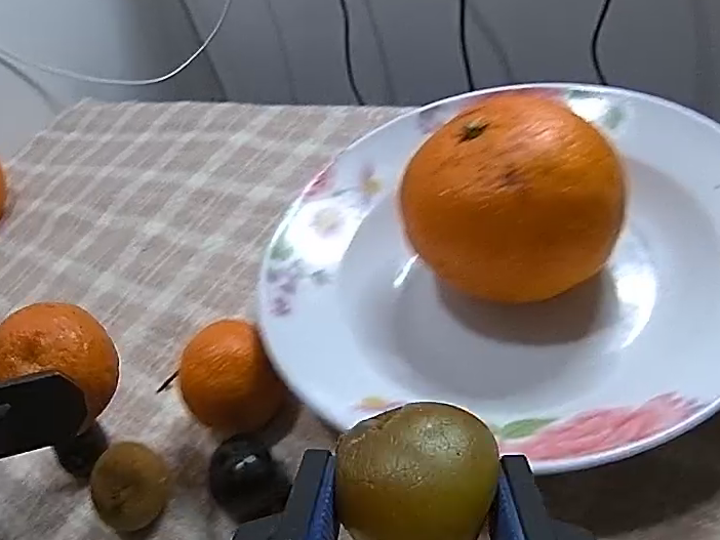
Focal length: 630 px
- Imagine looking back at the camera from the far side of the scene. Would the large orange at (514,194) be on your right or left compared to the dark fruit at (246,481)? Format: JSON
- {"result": "left"}
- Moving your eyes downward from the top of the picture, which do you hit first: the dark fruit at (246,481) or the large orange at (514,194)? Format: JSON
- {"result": "the large orange"}
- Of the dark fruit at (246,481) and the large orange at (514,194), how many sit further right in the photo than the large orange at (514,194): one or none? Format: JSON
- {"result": "none"}
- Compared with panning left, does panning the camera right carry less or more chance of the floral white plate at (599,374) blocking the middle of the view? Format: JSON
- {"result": "more"}
